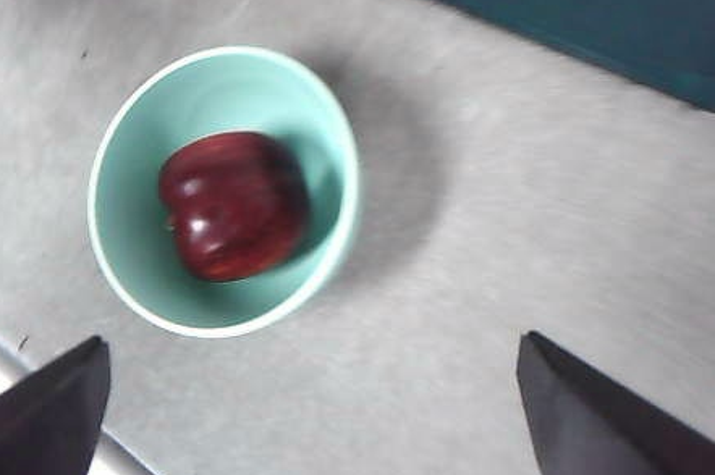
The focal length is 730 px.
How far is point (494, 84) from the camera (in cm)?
32.0
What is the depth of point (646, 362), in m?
0.275
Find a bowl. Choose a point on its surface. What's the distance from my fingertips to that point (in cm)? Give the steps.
Where the fingertips would meet: at (319, 358), depth ~ 12.3 cm
Bowl: at (233, 88), depth ~ 31.4 cm
Ahead = object depth - fingertip depth = 31.4 - 12.3 = 19.1 cm
Right of the fingertips ~ -3.5 cm
Down from the fingertips ~ -7.1 cm
Straight-line distance = sqrt(ahead**2 + right**2 + down**2) = sqrt(19.1**2 + (-3.5)**2 + (-7.1)**2) = 20.7 cm
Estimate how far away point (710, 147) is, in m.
0.284
